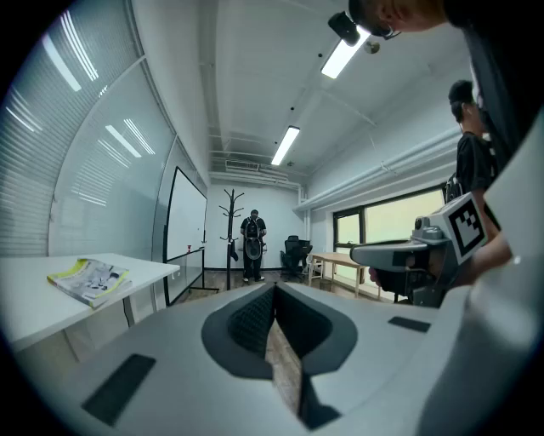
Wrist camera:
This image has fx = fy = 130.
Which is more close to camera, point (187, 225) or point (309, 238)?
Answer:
point (187, 225)
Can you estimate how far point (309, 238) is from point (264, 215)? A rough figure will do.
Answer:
1.5 m
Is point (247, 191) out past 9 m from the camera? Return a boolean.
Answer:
false
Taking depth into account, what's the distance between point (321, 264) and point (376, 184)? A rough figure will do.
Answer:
2.2 m
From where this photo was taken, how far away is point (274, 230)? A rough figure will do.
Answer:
3.7 m
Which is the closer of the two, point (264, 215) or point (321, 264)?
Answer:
point (321, 264)
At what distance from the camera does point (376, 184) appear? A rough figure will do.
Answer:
1.8 m
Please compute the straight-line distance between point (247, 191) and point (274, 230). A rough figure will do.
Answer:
1.4 m
